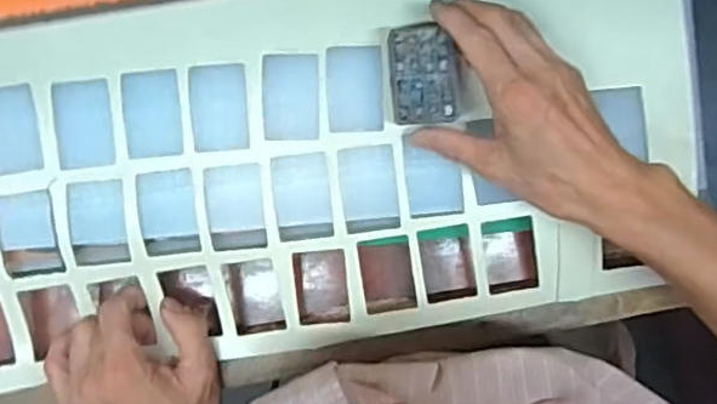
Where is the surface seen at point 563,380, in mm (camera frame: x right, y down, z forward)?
(119, 103, 425)

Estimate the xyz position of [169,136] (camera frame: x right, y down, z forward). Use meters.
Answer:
(-0.128, -0.045, 0.500)

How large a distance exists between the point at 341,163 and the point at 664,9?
0.248m

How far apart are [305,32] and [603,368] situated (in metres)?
0.289

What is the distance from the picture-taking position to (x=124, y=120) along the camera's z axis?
501 mm

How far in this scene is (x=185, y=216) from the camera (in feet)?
1.678

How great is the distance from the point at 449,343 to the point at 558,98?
0.643ft

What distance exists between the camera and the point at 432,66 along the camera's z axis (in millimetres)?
467

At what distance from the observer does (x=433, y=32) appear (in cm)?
46.1

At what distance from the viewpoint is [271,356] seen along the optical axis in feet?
1.721

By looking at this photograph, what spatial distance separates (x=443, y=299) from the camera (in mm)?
516

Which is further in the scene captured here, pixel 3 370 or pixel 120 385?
pixel 3 370

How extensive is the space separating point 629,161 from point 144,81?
320 mm

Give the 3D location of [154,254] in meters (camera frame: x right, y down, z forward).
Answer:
(-0.141, 0.036, 0.514)

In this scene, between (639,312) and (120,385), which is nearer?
(120,385)

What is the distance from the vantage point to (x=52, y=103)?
0.500m

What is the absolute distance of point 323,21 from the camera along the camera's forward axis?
1.610ft

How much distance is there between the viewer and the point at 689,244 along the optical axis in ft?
1.311

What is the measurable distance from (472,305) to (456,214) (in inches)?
2.63

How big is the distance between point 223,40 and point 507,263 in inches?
10.31
